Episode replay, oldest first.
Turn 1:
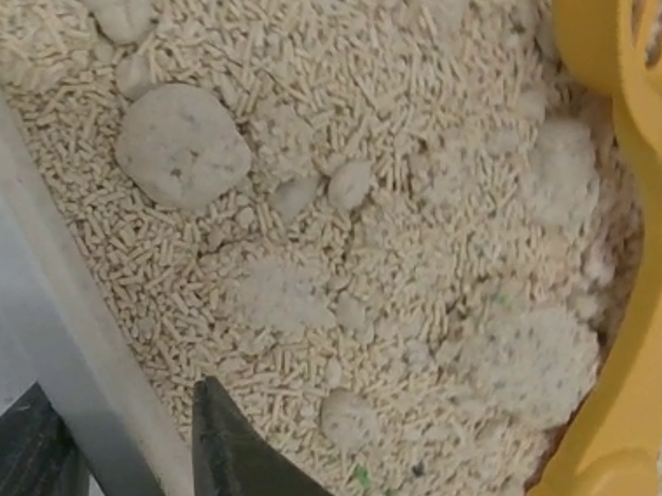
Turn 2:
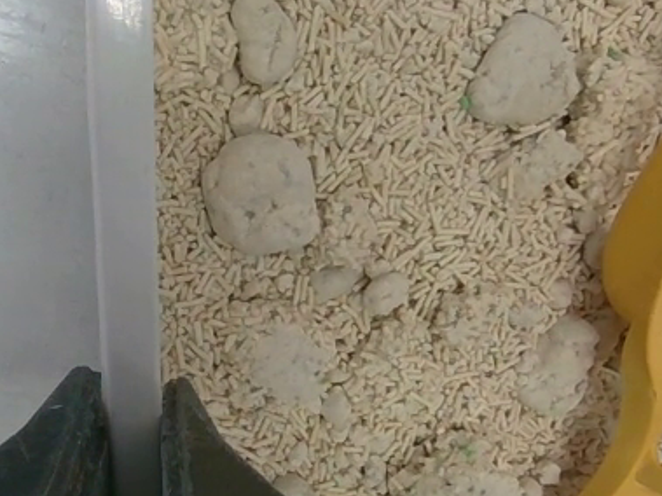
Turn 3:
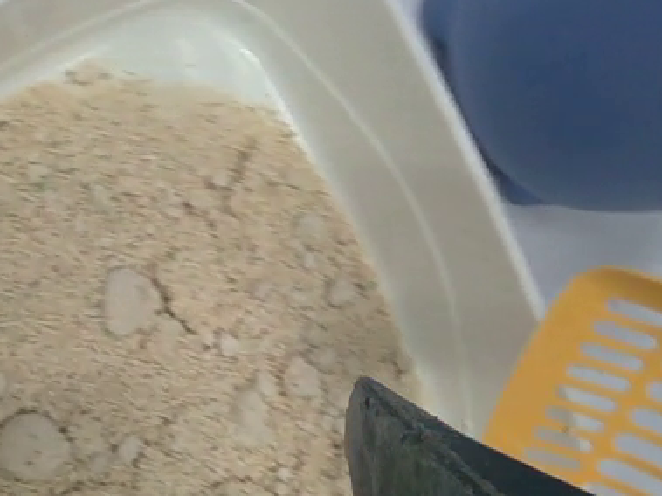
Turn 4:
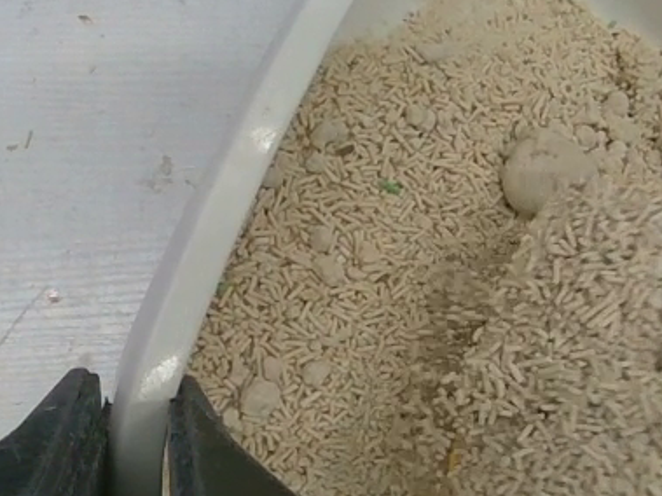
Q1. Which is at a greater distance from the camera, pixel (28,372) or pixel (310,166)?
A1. pixel (28,372)

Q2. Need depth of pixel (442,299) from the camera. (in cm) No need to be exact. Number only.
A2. 24

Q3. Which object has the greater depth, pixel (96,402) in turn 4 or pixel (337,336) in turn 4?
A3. pixel (337,336) in turn 4

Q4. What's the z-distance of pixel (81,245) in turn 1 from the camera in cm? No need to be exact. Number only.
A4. 17

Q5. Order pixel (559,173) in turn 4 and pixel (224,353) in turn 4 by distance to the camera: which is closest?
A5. pixel (224,353) in turn 4

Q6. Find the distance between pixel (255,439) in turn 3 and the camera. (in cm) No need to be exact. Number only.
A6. 36

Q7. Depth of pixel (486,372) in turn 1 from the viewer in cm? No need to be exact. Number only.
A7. 22

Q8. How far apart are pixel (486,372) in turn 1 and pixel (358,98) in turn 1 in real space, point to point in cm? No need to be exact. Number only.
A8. 8

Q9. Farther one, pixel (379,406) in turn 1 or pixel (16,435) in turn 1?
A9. pixel (379,406) in turn 1

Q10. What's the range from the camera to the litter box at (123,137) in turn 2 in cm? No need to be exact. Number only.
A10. 11

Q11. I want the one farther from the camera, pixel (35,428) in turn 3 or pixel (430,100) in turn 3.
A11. pixel (430,100) in turn 3

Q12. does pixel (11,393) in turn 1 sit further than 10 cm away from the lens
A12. yes

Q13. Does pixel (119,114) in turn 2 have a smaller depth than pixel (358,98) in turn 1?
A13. yes

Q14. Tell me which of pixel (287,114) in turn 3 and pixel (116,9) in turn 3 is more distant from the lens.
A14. pixel (287,114) in turn 3

